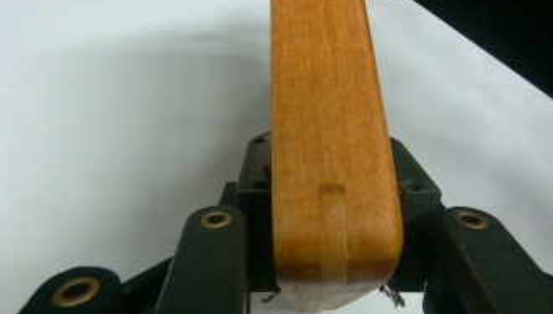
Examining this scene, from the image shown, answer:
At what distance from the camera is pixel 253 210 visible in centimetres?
8.2

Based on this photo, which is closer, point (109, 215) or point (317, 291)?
point (317, 291)

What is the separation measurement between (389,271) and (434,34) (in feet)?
1.149

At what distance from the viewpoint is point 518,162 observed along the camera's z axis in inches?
10.70

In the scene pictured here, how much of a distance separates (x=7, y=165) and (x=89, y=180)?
0.034 meters

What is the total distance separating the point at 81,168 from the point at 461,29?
41.5 cm

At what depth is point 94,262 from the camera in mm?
151

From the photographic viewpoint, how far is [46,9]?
227mm

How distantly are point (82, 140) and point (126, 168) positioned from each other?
27 millimetres

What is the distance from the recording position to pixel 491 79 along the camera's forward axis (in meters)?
0.335

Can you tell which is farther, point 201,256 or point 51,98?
point 51,98

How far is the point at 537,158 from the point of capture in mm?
282

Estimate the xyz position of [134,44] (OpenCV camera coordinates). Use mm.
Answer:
(-89, -71, 231)

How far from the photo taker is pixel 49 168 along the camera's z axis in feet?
0.555

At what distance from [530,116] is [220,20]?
0.281 meters

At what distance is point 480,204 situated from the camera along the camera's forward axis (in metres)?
0.234

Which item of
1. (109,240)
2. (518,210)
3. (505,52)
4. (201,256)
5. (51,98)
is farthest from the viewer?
(505,52)

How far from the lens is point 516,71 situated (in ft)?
1.307

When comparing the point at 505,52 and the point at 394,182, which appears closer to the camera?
the point at 394,182

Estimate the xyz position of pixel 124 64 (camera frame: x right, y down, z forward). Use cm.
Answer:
(-9.0, -5.5, 21.9)

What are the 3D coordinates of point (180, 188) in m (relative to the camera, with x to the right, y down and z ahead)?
(-0.047, 0.016, 0.181)

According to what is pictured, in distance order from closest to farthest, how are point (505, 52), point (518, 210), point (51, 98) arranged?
point (51, 98) → point (518, 210) → point (505, 52)

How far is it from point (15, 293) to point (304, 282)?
0.410ft
